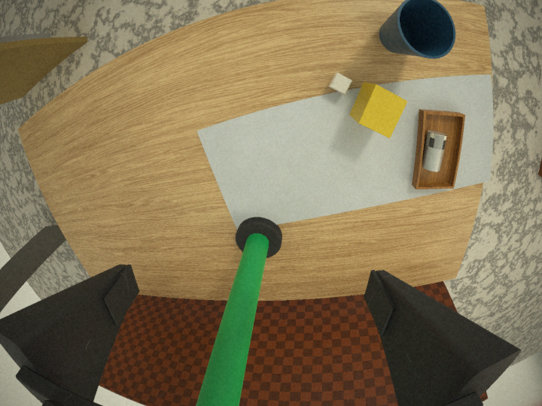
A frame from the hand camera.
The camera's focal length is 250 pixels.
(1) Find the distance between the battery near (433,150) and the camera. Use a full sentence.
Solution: The depth of the battery near (433,150) is 0.324 m.
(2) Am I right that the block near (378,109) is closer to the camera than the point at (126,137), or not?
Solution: Yes
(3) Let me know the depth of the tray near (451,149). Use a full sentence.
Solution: The distance between the lens and the tray near (451,149) is 0.345 m.
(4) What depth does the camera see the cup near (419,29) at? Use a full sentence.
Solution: From where the picture was taken, the cup near (419,29) is about 0.241 m away.
